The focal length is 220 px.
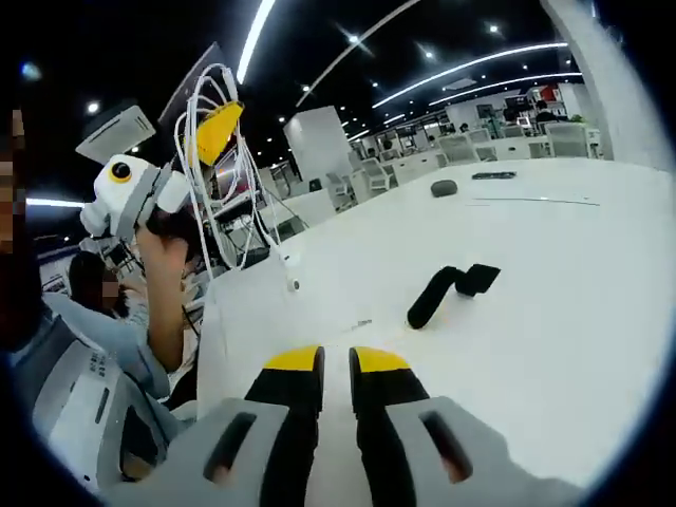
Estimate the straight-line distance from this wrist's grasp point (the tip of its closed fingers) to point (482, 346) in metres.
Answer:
0.140

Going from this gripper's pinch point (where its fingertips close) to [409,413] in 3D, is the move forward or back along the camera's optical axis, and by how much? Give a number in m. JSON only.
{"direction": "back", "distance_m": 0.072}

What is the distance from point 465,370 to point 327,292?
0.263 meters

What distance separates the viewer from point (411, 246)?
0.423 m

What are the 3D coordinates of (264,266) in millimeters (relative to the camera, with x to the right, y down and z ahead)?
(-220, 46, 658)

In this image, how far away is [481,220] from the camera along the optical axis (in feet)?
1.339

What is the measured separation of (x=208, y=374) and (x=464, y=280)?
15.09 inches

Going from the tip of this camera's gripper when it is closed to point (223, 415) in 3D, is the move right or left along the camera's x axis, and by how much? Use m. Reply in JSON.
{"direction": "left", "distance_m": 0.047}

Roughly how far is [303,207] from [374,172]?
173.0cm

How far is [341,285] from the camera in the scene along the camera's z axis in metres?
0.384

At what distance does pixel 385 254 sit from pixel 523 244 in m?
0.269

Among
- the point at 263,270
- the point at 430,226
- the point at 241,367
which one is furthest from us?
the point at 263,270

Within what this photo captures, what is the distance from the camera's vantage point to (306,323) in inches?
12.43

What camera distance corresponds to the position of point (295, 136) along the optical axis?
14.575 ft

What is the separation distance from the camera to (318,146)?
4294mm

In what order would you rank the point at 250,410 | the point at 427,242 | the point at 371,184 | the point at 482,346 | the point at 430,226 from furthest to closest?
the point at 371,184 → the point at 430,226 → the point at 427,242 → the point at 482,346 → the point at 250,410

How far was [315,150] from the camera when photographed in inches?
168.72

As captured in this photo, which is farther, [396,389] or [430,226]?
[430,226]

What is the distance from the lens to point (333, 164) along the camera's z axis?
4427 mm

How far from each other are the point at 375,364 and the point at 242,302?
17.58 inches

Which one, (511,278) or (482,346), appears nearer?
(482,346)

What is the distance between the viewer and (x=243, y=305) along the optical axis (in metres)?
0.449

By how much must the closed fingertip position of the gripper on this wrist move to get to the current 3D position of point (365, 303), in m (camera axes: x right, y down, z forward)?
(0.031, 0.019, 0.184)

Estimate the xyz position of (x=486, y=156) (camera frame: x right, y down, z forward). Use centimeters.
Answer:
(165.5, -104.6, 189.2)

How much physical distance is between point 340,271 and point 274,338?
18.8 centimetres

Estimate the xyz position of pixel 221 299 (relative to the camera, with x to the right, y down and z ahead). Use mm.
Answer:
(-309, 129, 534)

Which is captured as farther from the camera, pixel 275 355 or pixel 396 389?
pixel 275 355
